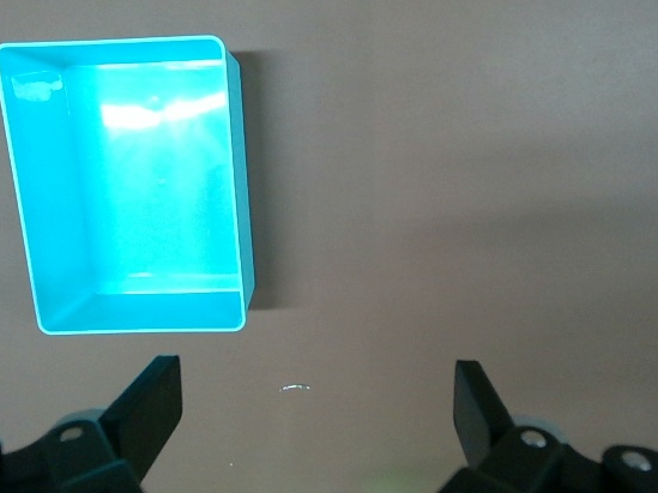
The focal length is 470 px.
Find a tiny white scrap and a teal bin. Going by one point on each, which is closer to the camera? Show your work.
Tiny white scrap: pixel (297, 386), depth ≈ 65.3 cm
Teal bin: pixel (240, 182), depth ≈ 55.4 cm
Depths: 55.4 < 65.3
Closer to the camera: teal bin
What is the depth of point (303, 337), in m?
0.639
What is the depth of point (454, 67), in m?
0.571
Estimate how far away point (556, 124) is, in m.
0.583
